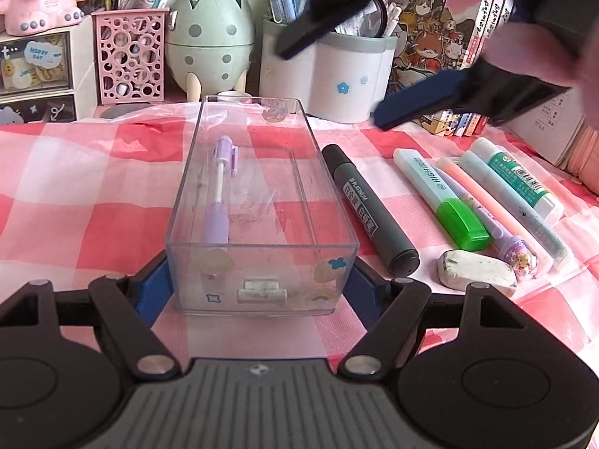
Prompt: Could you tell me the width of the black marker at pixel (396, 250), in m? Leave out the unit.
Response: 0.017

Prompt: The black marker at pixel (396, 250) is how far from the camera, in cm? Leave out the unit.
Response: 17.1

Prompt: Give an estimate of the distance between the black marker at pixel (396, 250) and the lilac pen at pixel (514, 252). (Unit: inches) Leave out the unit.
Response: 3.5

